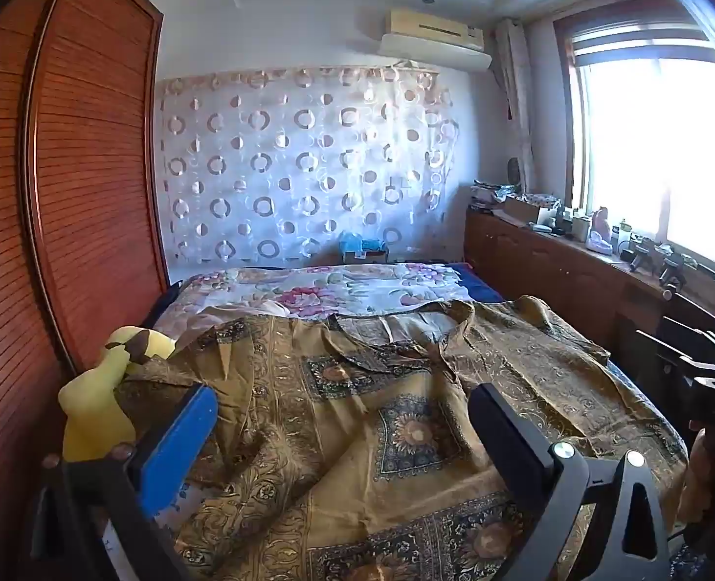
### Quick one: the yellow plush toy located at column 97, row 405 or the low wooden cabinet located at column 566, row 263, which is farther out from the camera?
The low wooden cabinet.

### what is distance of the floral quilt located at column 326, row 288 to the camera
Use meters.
About 1.328 m.

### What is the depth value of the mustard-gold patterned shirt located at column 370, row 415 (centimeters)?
About 28.5 cm.

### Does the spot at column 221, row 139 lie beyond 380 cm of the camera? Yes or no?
No.

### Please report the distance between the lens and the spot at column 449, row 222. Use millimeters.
About 2285 mm.

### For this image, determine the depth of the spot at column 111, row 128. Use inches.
About 25.3 in.

